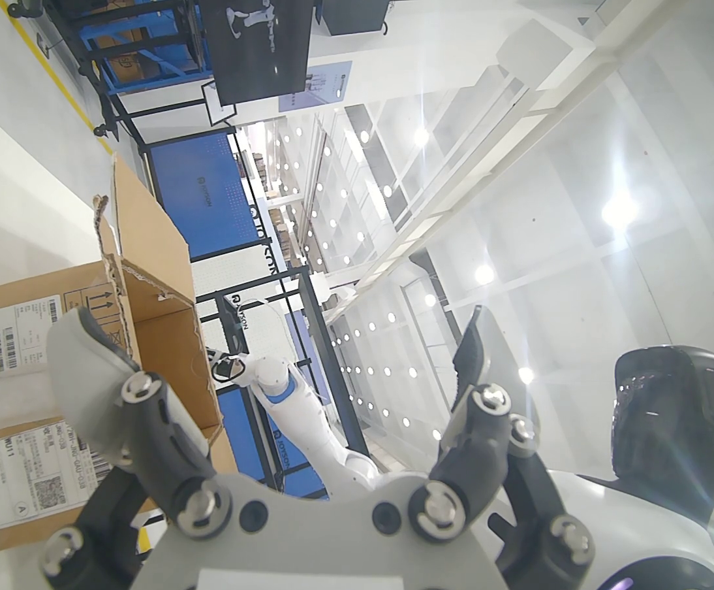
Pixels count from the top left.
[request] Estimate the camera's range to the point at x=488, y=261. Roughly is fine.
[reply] Approx. 6.0 meters
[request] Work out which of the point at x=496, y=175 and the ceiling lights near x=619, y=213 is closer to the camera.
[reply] The ceiling lights near x=619, y=213
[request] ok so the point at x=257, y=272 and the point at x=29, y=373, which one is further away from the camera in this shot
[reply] The point at x=257, y=272
